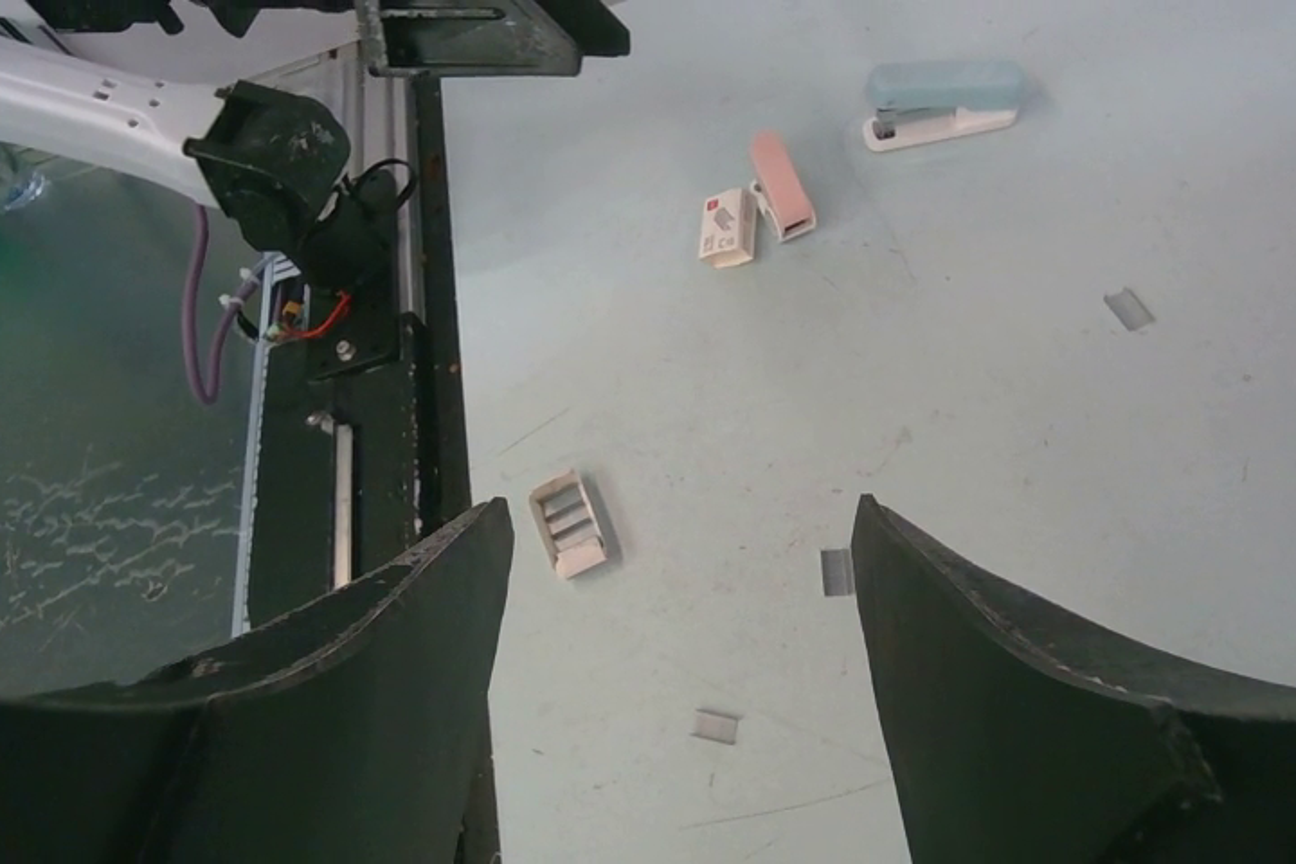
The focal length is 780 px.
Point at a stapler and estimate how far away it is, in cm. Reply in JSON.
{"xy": [938, 99], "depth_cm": 52.1}
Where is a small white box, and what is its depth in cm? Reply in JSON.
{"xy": [728, 243], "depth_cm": 52.1}
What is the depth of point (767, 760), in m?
0.386
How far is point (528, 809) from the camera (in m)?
0.399
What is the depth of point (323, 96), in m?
0.733
